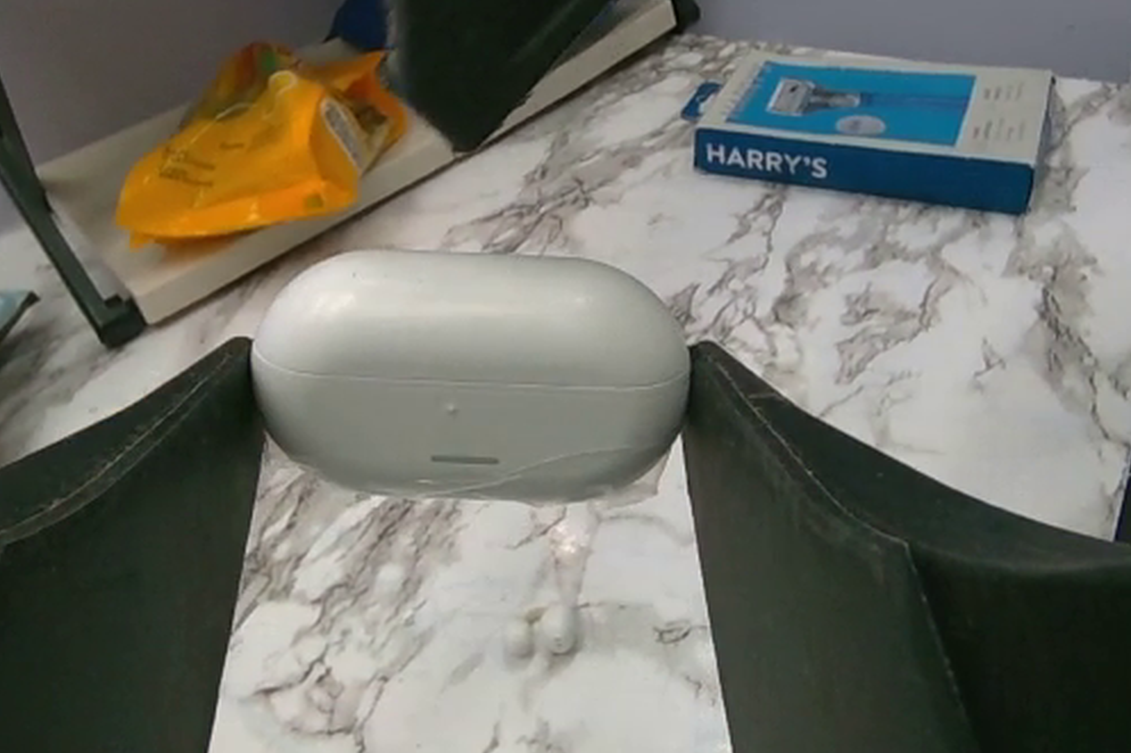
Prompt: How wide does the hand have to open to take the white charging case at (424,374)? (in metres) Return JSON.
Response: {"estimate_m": 0.036}

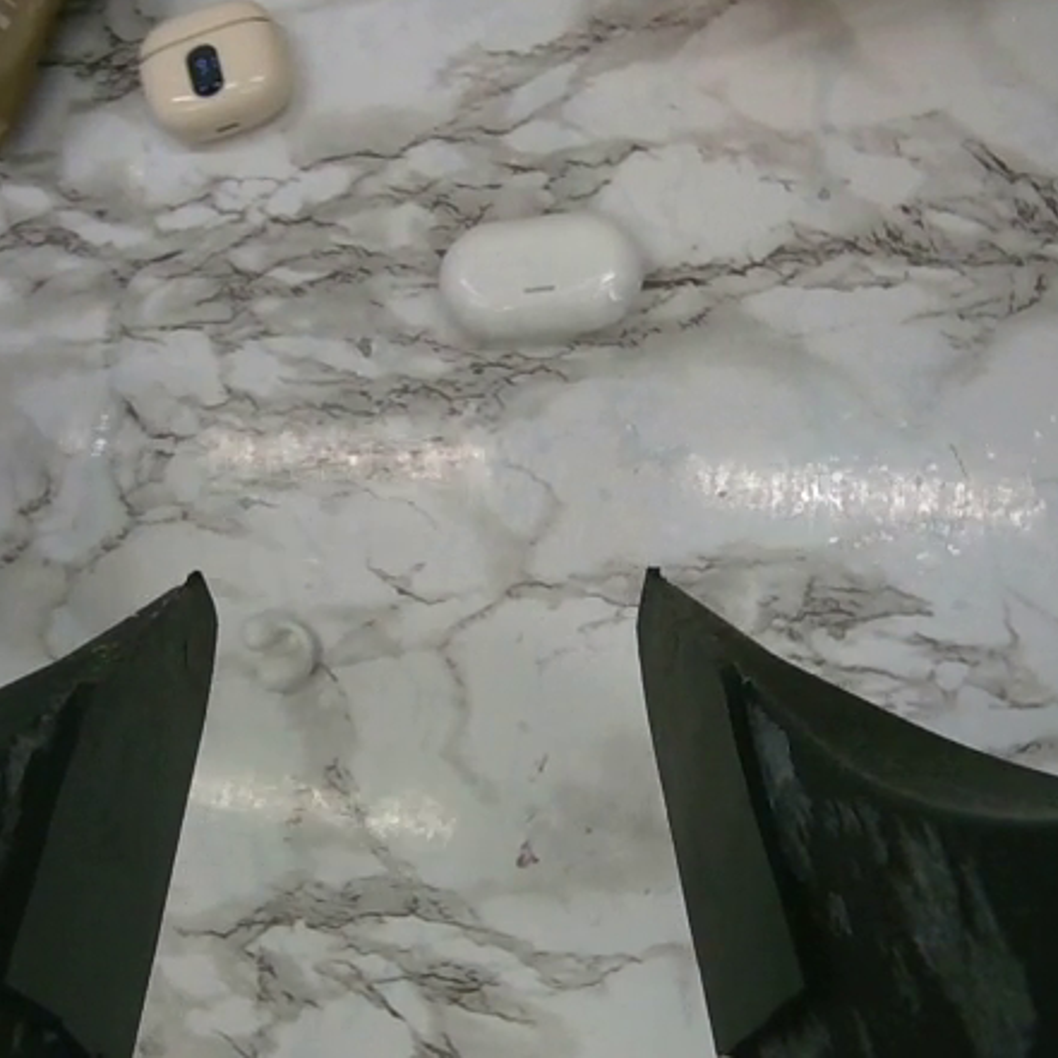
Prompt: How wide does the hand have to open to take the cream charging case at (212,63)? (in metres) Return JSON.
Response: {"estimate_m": 0.053}

